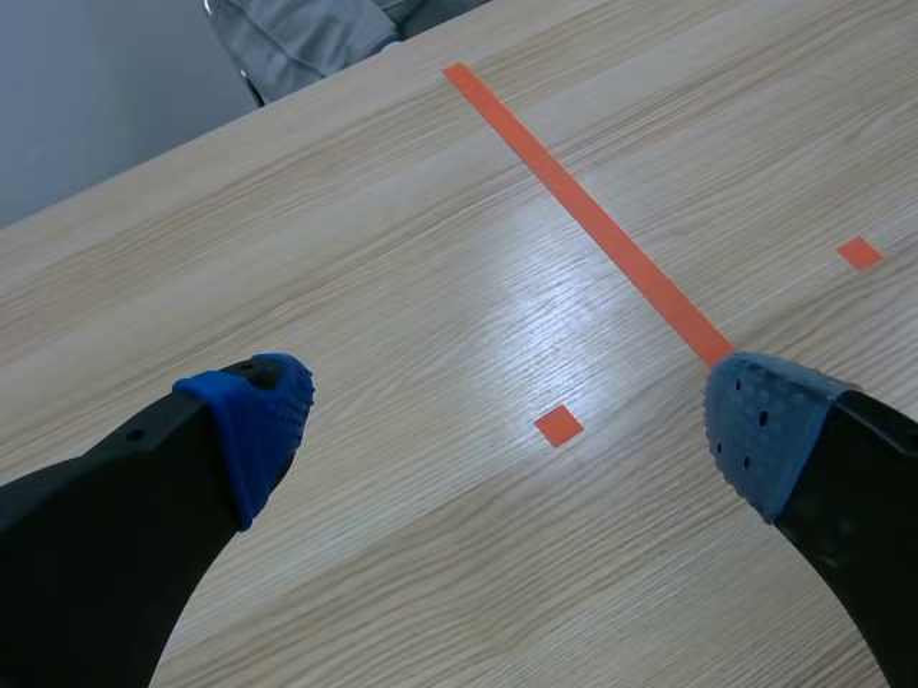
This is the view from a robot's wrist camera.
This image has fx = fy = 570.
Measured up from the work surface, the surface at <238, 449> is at 8.8 inches.
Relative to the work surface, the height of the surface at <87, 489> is 9.7 inches.
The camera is 12.0 inches above the work surface.
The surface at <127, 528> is 9.4 inches above the work surface.
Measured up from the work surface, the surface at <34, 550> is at 9.8 inches.
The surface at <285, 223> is 0.0 inches above the work surface.
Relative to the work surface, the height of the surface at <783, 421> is 8.4 inches.
